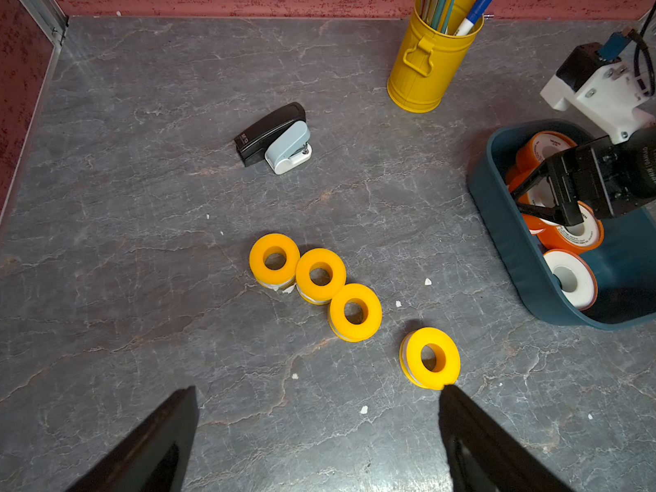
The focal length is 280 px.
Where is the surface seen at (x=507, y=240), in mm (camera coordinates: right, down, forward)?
(218, -6, 349)

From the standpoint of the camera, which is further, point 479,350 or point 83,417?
point 479,350

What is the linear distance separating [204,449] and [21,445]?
0.170 meters

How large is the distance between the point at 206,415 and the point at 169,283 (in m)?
0.141

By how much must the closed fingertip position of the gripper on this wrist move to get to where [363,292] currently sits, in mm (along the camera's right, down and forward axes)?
(44, 0, 218)

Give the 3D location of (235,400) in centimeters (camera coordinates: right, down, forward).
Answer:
(-9.6, 14.9, 28.3)

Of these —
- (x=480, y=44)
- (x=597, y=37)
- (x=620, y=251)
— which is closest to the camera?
(x=620, y=251)

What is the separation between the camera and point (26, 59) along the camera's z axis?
0.419 metres

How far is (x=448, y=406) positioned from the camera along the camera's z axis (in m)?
0.090

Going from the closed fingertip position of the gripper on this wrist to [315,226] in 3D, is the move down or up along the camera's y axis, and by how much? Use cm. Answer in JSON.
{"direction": "up", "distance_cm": 7.4}

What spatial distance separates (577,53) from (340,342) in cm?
35.3

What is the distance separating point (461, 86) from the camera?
481 mm

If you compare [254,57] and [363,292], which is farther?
[254,57]

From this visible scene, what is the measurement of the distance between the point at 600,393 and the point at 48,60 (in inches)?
36.88

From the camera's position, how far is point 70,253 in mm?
312

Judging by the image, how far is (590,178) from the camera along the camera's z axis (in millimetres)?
261

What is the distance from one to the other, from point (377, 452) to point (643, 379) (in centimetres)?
32.9

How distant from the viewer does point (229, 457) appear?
0.266m

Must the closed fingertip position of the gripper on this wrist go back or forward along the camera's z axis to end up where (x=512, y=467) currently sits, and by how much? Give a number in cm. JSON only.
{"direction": "back", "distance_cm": 3.2}

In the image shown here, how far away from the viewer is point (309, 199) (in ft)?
1.222

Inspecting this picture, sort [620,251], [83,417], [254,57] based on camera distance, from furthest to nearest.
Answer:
1. [254,57]
2. [620,251]
3. [83,417]

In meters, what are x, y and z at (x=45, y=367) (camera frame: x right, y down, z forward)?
(-0.291, 0.117, 0.271)

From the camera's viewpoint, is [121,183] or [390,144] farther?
[390,144]

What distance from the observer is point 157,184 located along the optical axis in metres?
0.355

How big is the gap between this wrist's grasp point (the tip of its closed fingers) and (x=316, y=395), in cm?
22.2

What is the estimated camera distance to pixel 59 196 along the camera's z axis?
1.095 ft

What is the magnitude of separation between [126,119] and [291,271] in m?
0.324
